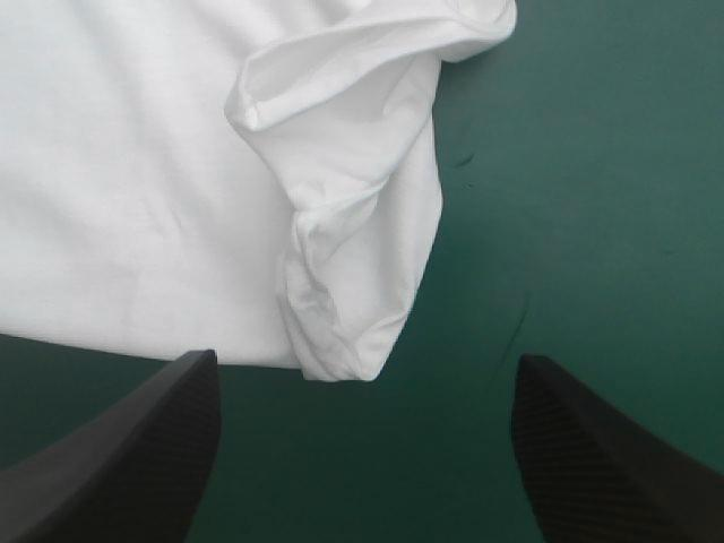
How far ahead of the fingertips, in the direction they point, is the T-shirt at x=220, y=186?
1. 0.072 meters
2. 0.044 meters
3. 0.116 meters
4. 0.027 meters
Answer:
3
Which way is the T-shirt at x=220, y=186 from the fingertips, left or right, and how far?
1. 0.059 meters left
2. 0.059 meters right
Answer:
1
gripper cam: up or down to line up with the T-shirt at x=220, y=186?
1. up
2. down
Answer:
1
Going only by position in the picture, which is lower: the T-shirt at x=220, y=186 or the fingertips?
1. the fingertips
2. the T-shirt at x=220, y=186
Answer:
1
